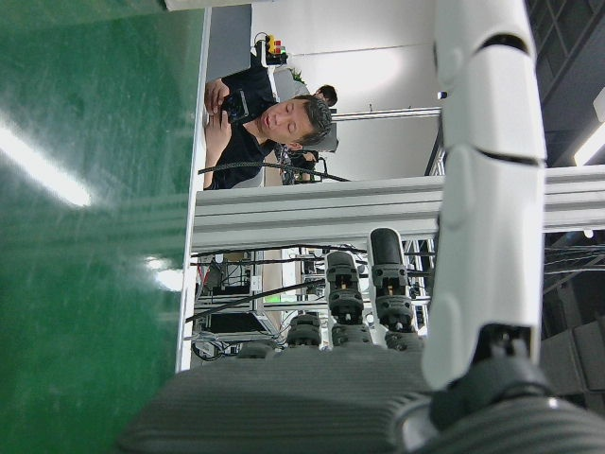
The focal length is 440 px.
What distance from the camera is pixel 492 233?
69mm

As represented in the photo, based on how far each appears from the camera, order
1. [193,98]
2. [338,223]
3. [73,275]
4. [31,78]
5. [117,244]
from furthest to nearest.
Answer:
1. [338,223]
2. [193,98]
3. [117,244]
4. [73,275]
5. [31,78]

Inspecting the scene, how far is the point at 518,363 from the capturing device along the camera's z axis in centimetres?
6.5

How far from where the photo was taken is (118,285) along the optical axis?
7.52 inches

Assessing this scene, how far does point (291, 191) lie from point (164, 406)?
0.398 m

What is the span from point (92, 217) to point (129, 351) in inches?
2.70

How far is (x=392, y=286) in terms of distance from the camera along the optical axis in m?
0.223

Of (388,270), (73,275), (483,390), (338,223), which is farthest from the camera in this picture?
(338,223)

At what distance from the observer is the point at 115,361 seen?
185 mm

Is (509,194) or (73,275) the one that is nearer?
(509,194)

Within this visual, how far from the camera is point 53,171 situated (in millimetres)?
138

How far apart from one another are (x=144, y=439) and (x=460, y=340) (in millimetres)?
54

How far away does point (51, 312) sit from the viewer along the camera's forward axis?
13.3cm

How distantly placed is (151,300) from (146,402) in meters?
0.051

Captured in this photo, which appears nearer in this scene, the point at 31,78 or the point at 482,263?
the point at 482,263

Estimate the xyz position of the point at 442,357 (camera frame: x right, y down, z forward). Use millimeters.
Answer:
(23, 21, 72)

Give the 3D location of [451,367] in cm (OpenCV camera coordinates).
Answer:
(2.4, 2.2, 7.0)

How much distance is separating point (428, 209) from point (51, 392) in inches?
15.52

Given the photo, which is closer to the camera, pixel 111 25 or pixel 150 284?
pixel 111 25

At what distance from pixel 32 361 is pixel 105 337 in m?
0.054

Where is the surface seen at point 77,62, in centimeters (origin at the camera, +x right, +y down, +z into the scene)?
(-8.2, -6.0, 15.8)

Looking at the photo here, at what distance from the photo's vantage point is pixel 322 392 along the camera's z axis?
0.263 ft

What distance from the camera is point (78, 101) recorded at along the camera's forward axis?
159 mm
